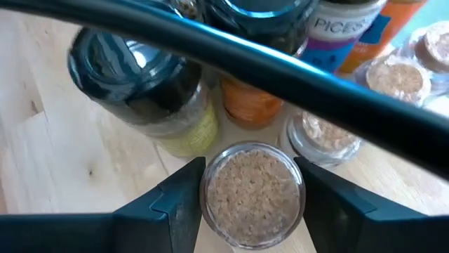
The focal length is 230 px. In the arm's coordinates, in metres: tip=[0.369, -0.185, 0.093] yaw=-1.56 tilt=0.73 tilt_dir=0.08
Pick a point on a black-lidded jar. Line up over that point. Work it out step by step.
Black-lidded jar: at (140, 77)
Where the gripper would land: (250, 166)
Error right in the picture ≈ -0.037 m
Error up in the picture ≈ 0.020 m
Picture right, in the arm's axes = (cos(yaw), sin(yaw)) = (cos(-1.56), sin(-1.56)) = (0.011, -1.000)
Picture up, in the arm's axes = (-sin(yaw), cos(yaw)) = (1.000, 0.011)
Move = error right * picture right + error up * picture up = -0.037 * (0.011, -1.000) + 0.020 * (1.000, 0.011) = (0.020, 0.037) m
New position = tip + move = (0.369, -0.185) + (0.020, 0.037) = (0.389, -0.148) m
Distance to move = sqrt(0.020^2 + 0.037^2) = 0.042 m
Lined up before moving (within 0.02 m)? 0.042 >= 0.02, so no
